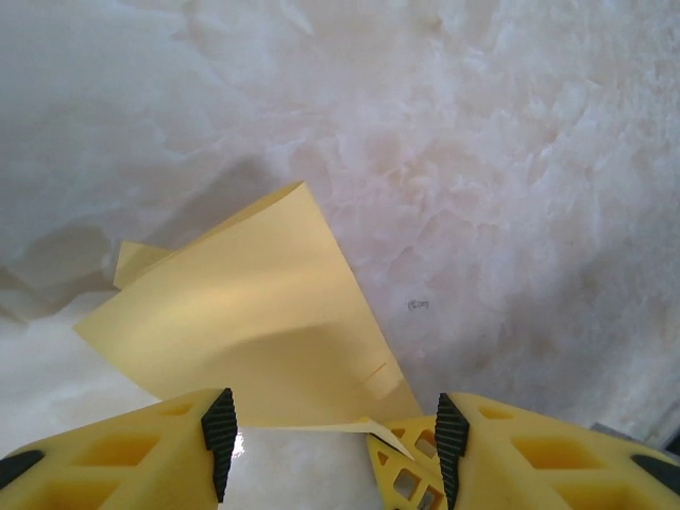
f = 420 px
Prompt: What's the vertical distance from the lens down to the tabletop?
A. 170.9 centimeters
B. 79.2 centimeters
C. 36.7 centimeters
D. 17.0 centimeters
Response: D

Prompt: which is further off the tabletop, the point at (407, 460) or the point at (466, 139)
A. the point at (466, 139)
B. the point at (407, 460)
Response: B

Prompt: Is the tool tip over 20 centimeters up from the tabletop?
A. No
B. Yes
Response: A

